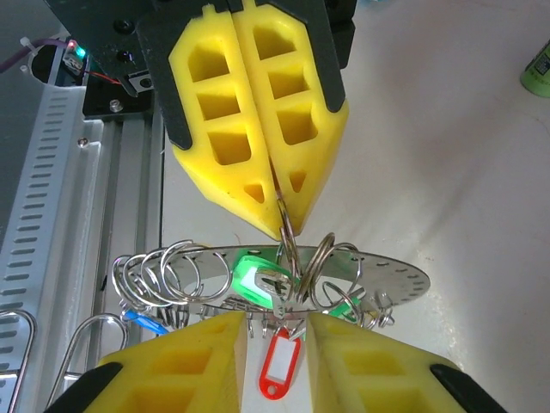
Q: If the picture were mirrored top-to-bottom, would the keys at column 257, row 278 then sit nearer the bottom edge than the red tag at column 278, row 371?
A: yes
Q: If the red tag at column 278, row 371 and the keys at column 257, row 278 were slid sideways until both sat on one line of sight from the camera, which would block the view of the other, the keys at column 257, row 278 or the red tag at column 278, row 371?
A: the keys
